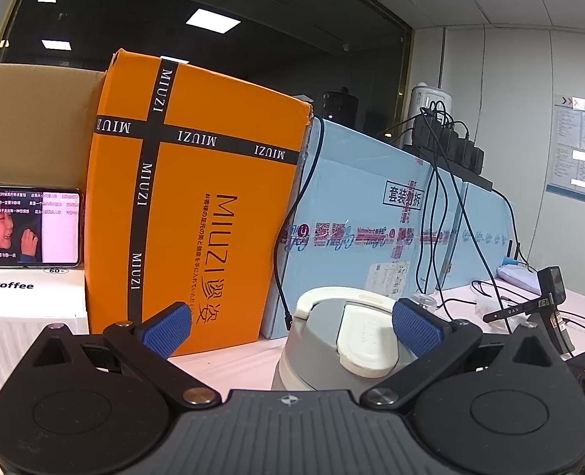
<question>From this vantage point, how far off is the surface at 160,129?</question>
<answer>I'd say 8.9 in.</answer>
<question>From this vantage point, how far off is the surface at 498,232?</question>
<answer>I'd say 33.9 in.</answer>
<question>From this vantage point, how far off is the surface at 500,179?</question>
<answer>I'd say 80.1 in.</answer>
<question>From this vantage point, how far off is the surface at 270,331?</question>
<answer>I'd say 15.3 in.</answer>
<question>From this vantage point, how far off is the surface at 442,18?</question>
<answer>I'd say 84.2 in.</answer>
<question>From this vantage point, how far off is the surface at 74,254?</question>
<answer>I'd say 9.7 in.</answer>
